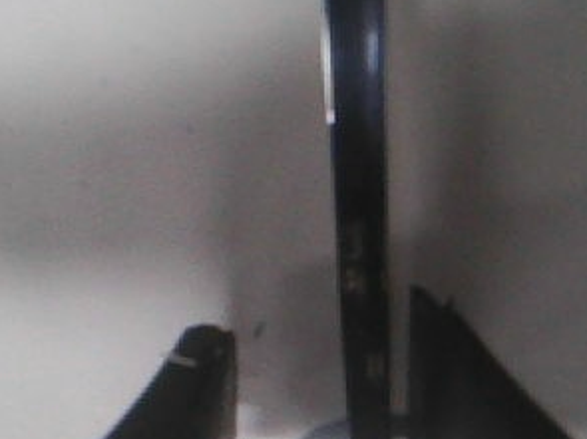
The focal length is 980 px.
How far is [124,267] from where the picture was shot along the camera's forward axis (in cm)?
13.1

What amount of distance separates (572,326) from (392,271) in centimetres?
2.4

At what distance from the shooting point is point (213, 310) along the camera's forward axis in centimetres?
13.3

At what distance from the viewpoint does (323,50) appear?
117 millimetres

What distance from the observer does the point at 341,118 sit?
0.120 m

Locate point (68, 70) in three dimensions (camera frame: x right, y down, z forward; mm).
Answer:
(-28, -19, 122)

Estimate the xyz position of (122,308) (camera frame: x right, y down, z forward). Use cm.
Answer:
(-2.3, 1.2, 13.4)

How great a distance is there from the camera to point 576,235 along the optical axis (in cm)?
12.4

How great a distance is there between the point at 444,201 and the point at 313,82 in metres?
0.023

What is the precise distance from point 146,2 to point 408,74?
1.30 inches

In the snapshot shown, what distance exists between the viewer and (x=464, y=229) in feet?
0.410

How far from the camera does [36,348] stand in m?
0.137

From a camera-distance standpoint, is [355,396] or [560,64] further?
[355,396]

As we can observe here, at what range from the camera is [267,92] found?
120mm

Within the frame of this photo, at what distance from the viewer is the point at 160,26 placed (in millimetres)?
118

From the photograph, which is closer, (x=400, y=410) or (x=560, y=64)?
(x=560, y=64)

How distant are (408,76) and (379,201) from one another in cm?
1.6

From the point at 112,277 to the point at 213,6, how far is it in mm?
39

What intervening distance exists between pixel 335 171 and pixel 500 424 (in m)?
0.043

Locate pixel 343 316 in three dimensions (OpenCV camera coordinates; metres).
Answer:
(0.007, 0.013, 0.131)
